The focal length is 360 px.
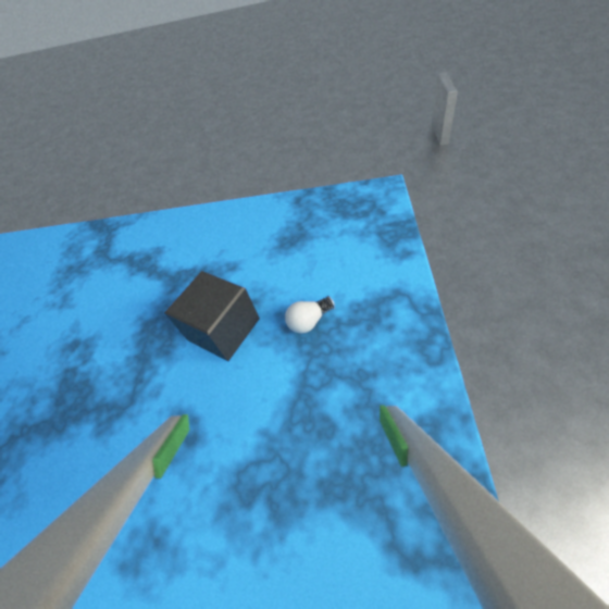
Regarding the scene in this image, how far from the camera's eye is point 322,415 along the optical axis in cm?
23.6

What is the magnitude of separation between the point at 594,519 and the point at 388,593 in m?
0.986

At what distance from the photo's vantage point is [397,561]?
18.5 cm

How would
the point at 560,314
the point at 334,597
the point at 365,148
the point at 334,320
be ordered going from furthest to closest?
the point at 365,148 → the point at 560,314 → the point at 334,320 → the point at 334,597

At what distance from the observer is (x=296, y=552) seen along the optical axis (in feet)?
0.639

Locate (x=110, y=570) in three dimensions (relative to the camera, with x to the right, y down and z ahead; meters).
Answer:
(-0.111, 0.152, 0.204)

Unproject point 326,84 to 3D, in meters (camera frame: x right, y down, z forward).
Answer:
(0.147, -1.450, 2.358)

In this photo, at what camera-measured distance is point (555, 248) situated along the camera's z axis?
1304 mm

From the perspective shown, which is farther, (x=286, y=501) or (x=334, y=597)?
(x=286, y=501)

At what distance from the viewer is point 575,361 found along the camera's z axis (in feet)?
3.469

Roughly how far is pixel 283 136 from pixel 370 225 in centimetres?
195.9

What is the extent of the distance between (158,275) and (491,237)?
1371 mm

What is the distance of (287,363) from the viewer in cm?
26.3

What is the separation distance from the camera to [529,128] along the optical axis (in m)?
1.737

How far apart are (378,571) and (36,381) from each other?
0.287 meters

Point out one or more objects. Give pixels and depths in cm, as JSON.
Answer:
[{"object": "block", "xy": [214, 314], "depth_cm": 24.5}, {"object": "bulb", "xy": [307, 313], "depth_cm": 25.9}]

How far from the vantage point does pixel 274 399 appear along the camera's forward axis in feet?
0.814

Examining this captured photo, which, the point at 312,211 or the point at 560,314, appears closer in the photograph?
the point at 312,211
